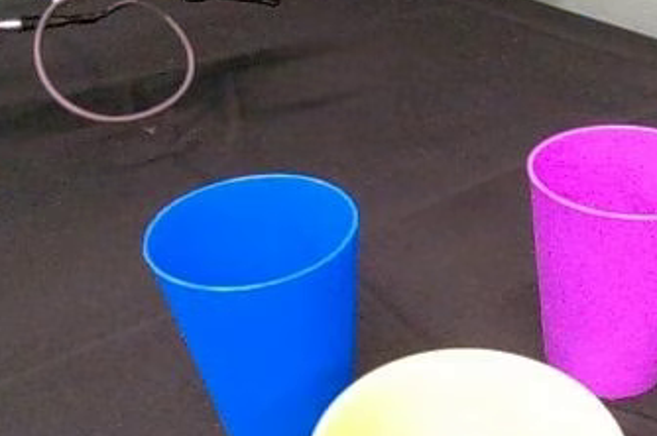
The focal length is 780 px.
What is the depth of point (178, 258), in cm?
24.3
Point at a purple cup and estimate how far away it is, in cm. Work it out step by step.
Location: (630, 199)
Edges: (630, 126), (630, 395)
Span in pixels = 395 - 126 = 269 px
Actual span ≈ 9.5 cm
Depth = focal length × actual span / span in pixels = 780 × 9.5 / 269 = 27.5 cm
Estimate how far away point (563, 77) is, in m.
0.524
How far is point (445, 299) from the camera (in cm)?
33.1
